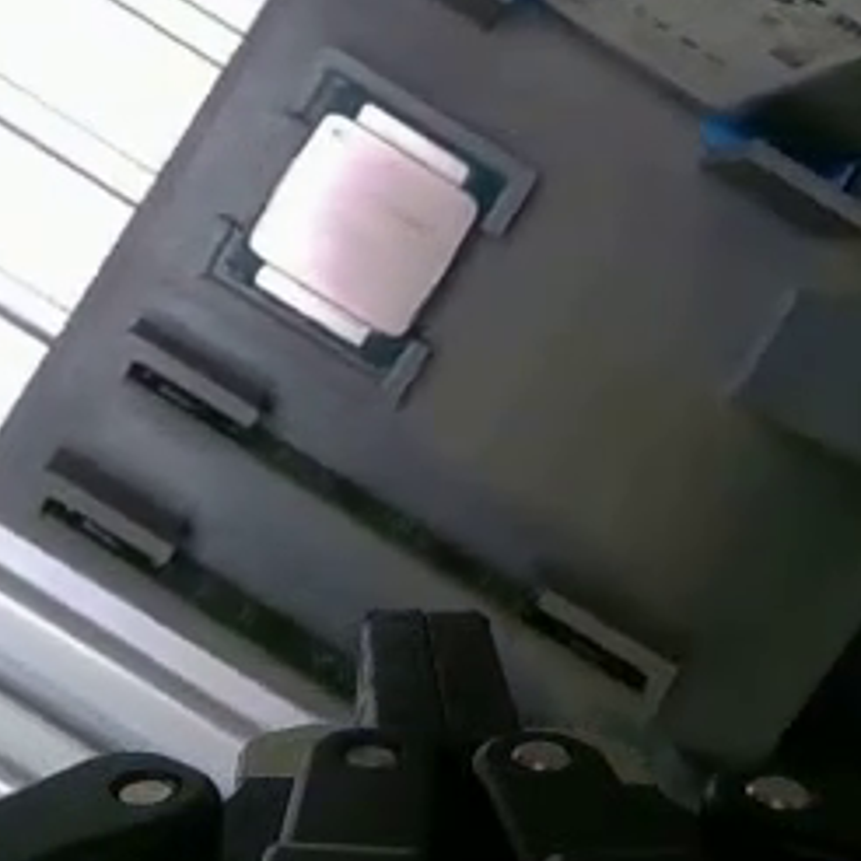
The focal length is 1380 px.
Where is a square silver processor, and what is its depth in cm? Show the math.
Position in the image: (358, 239)
Opposite edges: (310, 316), (418, 136)
Span in the image = √((418 − 310)² + (316 − 136)²) = 210 px
Real span ≈ 4.8 cm
Depth = focal length × real span ÷ span in the image = 1380 × 4.8 ÷ 210 = 31.5 cm
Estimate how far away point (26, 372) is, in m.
0.34
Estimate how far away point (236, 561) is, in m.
0.33
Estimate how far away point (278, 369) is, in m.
0.33
